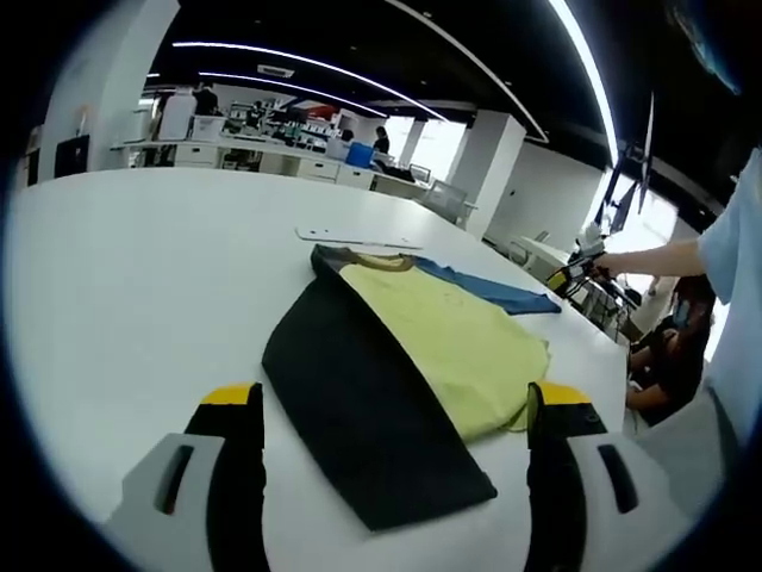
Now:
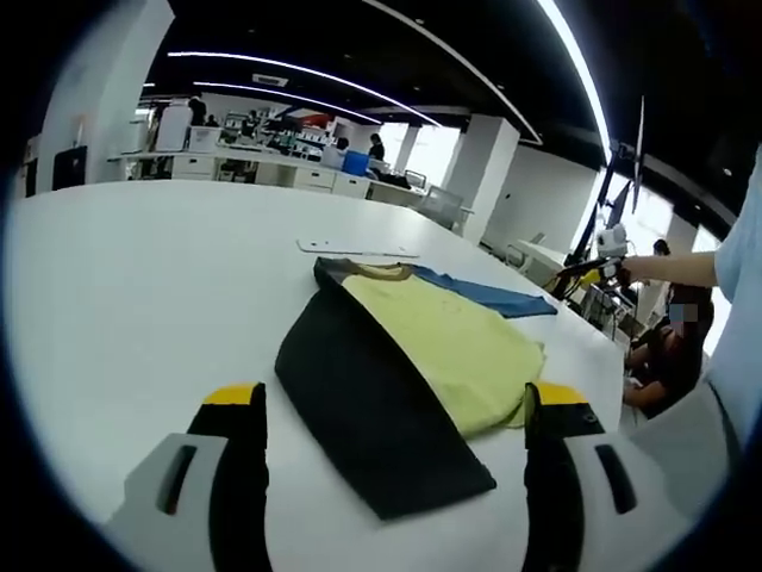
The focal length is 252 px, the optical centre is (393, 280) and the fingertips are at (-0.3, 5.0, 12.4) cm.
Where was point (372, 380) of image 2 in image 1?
[367, 376]
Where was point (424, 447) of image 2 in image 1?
[421, 451]
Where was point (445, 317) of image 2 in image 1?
[448, 310]
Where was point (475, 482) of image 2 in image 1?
[475, 489]
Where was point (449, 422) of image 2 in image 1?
[448, 423]
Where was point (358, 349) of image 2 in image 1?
[354, 342]
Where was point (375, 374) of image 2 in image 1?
[371, 369]
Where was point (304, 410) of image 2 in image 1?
[292, 406]
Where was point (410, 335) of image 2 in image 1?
[410, 328]
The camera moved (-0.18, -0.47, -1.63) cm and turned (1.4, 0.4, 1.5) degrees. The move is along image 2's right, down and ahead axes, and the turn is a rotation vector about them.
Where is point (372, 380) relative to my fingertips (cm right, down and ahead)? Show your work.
Same point in image 1: (367, 376)
Lens distortion: small
Corrected for the turn = (367, 376) rotated by (-1.4, -0.4, -1.5) degrees = (368, 384)
Parallax in x = 368 - 372 = -4 px, too small to triangulate
Estimated depth ≈ 19.8 cm
Right of the camera ≈ -1.8 cm
Down from the camera ≈ 8.4 cm
Offset = (right, down, depth) - fingertips = (-1.8, 8.4, 19.8) - (-0.3, 5.0, 12.4) = (-1.5, 3.4, 7.4) cm
Between the fingers? no
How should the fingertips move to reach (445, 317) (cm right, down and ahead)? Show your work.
Same point in image 1: (448, 310)
Lens distortion: small
Corrected for the turn = (448, 310) rotated by (-1.4, -0.4, -1.5) degrees = (447, 315)
Parallax in x = 447 - 445 = 2 px, too small to triangulate
Estimated depth ≈ 36.5 cm
Right of the camera ≈ 7.8 cm
Down from the camera ≈ 5.5 cm
Offset = (right, down, depth) - fingertips = (7.8, 5.5, 36.5) - (-0.3, 5.0, 12.4) = (8.1, 0.5, 24.1) cm
Between the fingers? no
